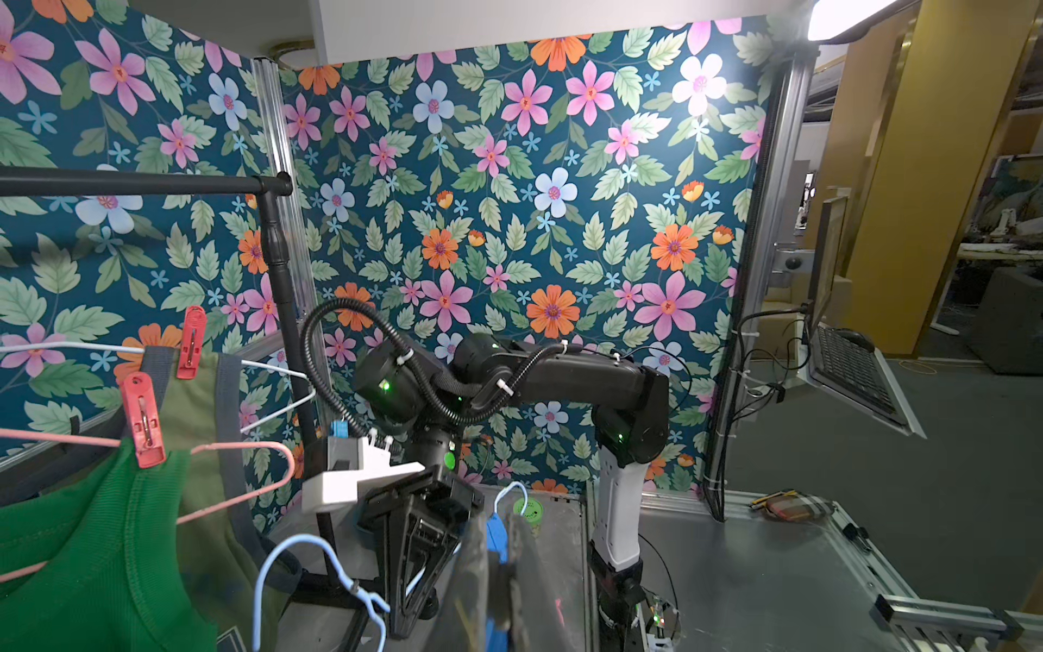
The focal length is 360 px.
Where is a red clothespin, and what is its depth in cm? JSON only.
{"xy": [144, 420], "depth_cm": 23.1}
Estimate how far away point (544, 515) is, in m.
0.87
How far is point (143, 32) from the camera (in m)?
0.55
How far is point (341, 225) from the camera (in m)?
0.87
